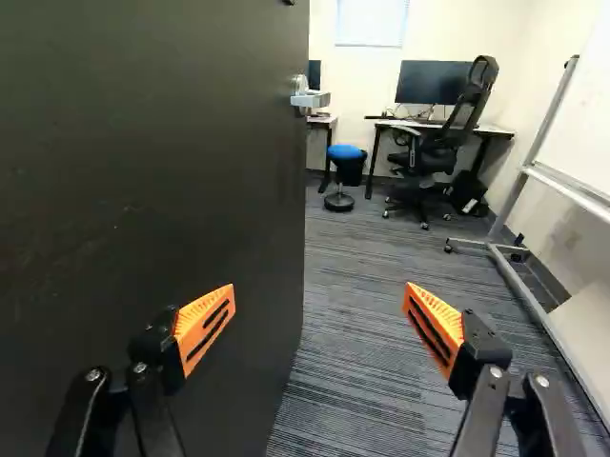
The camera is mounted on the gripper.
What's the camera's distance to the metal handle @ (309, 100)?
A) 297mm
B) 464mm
B
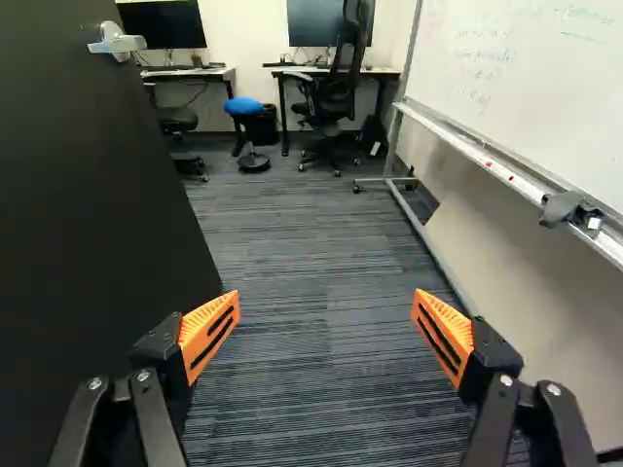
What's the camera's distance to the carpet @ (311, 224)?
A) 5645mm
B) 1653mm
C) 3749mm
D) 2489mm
B
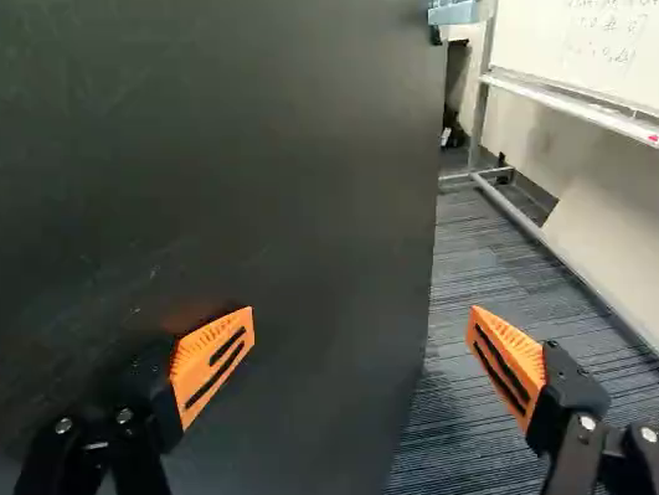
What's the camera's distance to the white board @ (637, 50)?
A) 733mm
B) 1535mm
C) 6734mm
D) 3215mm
A
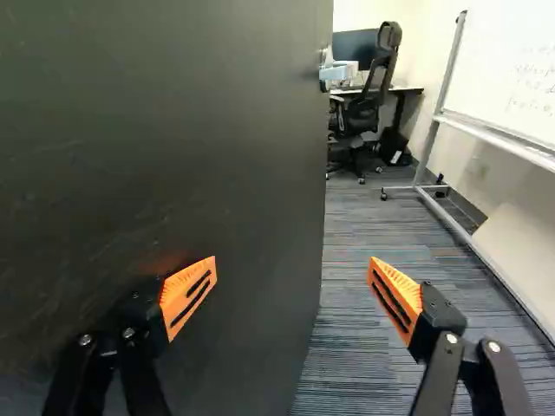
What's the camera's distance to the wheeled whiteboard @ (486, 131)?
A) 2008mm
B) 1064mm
B
